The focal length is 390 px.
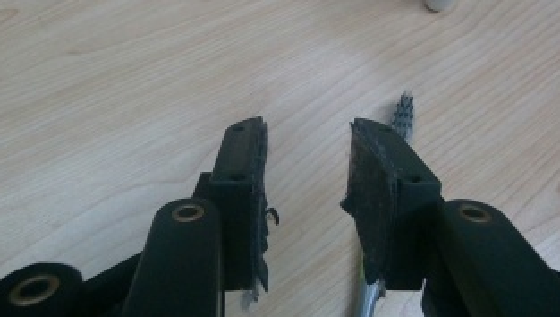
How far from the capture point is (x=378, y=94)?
0.774 ft

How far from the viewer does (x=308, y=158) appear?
0.216m

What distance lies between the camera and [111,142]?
21.2 centimetres

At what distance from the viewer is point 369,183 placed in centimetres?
9.3

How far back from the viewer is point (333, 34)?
25.1cm

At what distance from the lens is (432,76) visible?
24.4 centimetres

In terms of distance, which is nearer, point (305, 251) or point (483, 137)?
point (305, 251)

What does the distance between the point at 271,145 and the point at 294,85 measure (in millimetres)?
43

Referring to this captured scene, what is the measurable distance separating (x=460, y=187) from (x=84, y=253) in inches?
7.83

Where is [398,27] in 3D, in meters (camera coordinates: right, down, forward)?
(0.079, -0.088, 0.257)

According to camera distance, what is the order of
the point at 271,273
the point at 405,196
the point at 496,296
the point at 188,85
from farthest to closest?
the point at 188,85 → the point at 271,273 → the point at 405,196 → the point at 496,296

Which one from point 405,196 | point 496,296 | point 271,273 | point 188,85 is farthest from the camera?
point 188,85

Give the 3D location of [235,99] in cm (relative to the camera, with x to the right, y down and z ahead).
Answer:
(-2.6, -3.5, 22.8)

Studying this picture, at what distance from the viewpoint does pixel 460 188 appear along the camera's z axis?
0.707ft

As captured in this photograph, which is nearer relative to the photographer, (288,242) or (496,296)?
(496,296)

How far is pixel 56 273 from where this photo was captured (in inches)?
2.39

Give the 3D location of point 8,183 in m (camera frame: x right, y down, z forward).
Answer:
(-0.142, 0.013, 0.199)

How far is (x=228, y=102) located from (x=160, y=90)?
0.135 ft

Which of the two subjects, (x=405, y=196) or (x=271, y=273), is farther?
(x=271, y=273)

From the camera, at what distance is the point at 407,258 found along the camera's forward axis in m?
0.082

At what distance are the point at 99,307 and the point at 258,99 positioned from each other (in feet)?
0.574

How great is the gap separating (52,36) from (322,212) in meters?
0.197

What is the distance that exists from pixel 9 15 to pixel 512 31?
33.4cm
